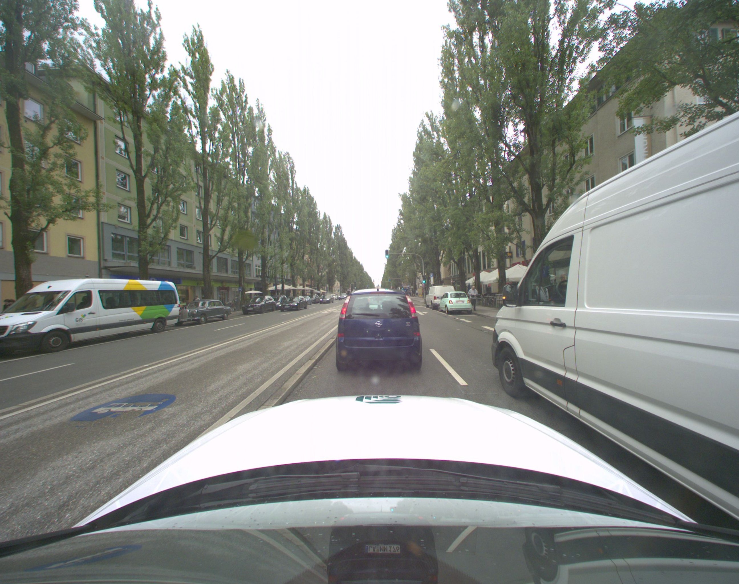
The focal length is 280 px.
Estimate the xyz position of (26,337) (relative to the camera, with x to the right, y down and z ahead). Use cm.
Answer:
(-1069, 142, 849)

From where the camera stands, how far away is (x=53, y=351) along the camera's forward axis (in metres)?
9.18

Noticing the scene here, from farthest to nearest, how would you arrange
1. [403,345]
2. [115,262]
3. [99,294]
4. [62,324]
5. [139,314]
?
1. [115,262]
2. [139,314]
3. [99,294]
4. [62,324]
5. [403,345]

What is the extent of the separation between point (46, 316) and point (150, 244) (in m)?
11.7

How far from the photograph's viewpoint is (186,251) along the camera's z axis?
32.7 meters

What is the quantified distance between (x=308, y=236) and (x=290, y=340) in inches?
2255

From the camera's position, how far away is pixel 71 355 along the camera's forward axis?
27.4 ft

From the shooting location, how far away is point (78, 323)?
9.99 m

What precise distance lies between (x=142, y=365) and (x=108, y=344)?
7148 mm

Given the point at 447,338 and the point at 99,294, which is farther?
the point at 99,294

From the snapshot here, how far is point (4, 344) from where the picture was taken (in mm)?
8349

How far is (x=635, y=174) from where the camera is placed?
2139 millimetres

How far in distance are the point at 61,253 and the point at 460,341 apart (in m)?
27.4

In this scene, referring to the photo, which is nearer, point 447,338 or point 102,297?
point 447,338

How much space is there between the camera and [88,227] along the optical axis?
2135 cm

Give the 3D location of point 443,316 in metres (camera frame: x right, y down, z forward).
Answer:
(4.04, 1.54, 16.27)

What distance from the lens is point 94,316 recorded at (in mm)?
10547

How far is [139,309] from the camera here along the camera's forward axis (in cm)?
1255

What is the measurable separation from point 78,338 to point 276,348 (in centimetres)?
861

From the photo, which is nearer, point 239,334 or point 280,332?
point 280,332

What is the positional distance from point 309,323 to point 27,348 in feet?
29.5

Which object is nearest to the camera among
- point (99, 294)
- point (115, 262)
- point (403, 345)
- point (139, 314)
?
point (403, 345)

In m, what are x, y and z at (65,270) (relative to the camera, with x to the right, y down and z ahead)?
(-22.01, -1.37, 19.67)
